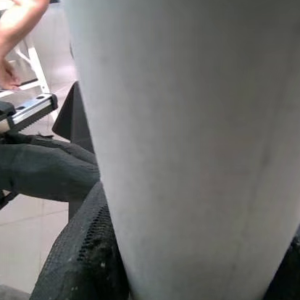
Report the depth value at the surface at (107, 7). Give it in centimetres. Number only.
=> 3.6
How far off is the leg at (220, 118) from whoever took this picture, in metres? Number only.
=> 0.039
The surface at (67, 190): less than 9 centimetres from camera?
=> No
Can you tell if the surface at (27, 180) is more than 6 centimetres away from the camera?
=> Yes
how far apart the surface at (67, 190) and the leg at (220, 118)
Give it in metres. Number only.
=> 0.119
